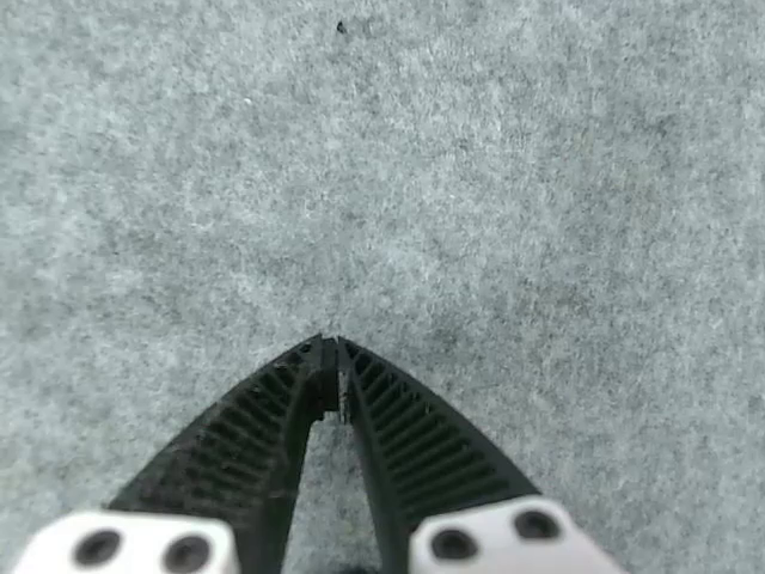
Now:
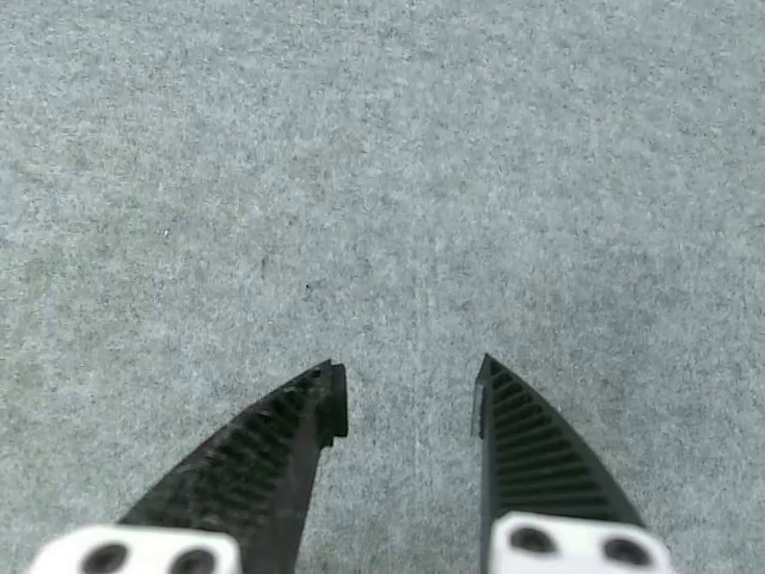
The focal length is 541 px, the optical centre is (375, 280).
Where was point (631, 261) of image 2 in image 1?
out of view
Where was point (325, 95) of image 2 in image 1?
out of view
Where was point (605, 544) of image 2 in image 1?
on the gripper
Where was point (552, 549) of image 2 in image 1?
on the gripper
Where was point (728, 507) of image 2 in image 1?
out of view
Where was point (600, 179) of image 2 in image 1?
out of view
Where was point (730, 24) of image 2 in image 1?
out of view
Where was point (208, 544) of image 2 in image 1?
on the gripper
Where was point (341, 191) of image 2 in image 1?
out of view
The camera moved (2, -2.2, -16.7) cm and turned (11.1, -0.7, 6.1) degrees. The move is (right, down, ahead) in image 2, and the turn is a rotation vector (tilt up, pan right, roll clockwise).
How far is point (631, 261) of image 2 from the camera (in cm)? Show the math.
Same point in image 1: out of view, so can't triangulate
Depth by eye ≈ 34.6 cm
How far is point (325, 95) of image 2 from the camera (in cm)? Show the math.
Same point in image 1: out of view, so can't triangulate
Depth by eye ≈ 34.9 cm
